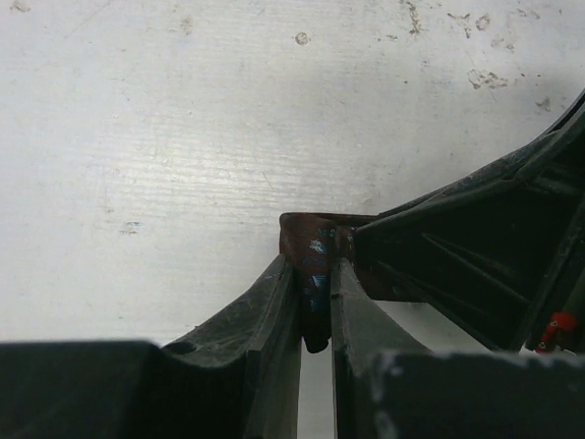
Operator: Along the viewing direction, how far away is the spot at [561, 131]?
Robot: about 13 centimeters
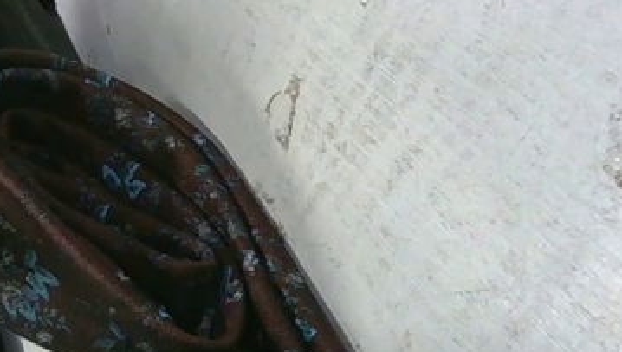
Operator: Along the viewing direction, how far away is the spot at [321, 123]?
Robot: about 15 centimeters
